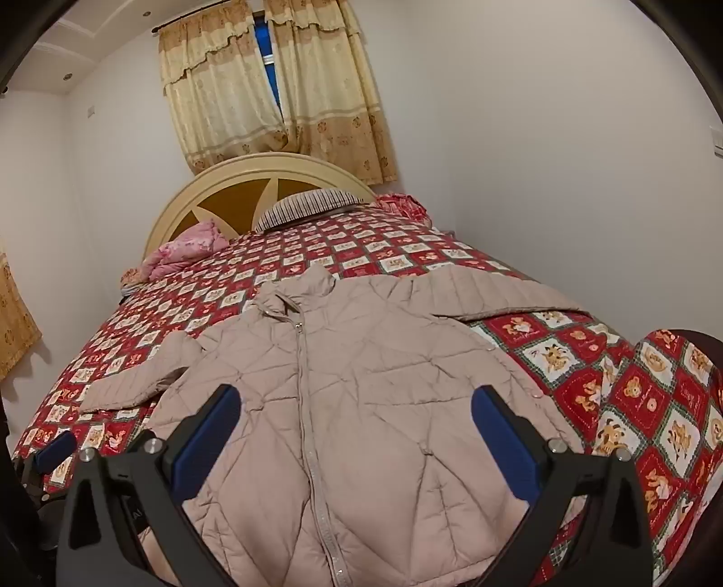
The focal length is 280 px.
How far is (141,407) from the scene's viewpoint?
1.291ft

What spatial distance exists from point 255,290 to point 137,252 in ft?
5.41

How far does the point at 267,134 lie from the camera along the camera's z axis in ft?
4.91

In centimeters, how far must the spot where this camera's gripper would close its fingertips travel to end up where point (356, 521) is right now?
15.2

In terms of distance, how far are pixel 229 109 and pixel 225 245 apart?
3.212 feet

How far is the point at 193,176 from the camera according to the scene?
1523 millimetres

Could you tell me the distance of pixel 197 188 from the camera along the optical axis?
1520mm

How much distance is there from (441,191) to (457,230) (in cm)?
33.2

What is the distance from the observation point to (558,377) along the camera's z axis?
0.29 metres

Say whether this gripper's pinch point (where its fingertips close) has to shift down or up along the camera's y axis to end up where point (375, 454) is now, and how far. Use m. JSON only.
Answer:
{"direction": "down", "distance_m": 0.101}

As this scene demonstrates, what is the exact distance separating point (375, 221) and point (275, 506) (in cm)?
116.6

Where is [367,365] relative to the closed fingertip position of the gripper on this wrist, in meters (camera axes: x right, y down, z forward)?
(0.017, 0.037, 0.233)

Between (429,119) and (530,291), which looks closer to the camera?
(530,291)

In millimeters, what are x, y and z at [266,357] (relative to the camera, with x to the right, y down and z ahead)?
(-146, 80, 441)

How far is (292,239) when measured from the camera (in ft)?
4.06

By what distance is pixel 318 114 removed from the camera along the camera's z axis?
1.50 m

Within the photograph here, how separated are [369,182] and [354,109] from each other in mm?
542

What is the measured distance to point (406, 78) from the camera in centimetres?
145.0

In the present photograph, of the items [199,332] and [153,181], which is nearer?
[199,332]

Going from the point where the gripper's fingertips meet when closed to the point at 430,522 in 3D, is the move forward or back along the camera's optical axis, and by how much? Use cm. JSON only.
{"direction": "forward", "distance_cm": 4.2}

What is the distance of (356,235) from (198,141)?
141.3 cm

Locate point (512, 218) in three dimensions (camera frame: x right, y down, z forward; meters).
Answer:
(0.904, -0.519, 1.343)

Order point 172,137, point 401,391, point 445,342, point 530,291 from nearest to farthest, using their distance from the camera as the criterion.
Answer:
1. point 401,391
2. point 445,342
3. point 530,291
4. point 172,137

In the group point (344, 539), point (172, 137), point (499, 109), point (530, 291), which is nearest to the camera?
point (344, 539)

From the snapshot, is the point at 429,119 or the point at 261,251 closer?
the point at 261,251

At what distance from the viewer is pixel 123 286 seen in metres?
1.48

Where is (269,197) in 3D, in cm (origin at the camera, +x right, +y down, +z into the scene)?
(-55.5, -73.8, 167.1)
